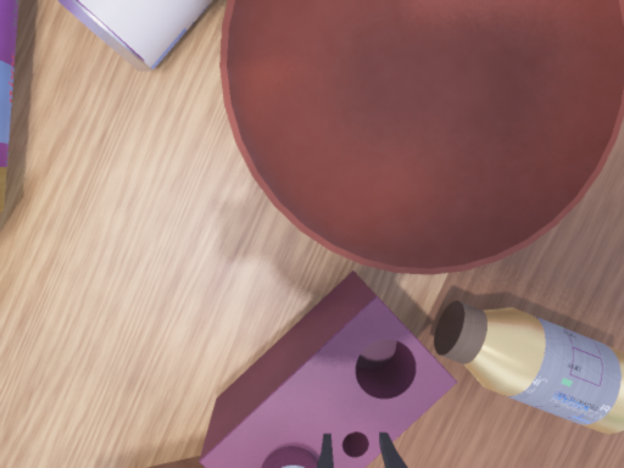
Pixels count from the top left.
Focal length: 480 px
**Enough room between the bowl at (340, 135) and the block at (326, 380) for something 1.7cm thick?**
No.

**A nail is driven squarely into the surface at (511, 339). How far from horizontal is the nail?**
54 deg.

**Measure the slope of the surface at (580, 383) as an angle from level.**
4 deg.

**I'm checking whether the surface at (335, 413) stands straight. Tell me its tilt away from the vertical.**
90 deg.

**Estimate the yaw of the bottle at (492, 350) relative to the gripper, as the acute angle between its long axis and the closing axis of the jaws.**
24 deg.

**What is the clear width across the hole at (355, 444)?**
1.2cm.

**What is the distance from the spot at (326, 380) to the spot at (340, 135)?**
12.4cm.

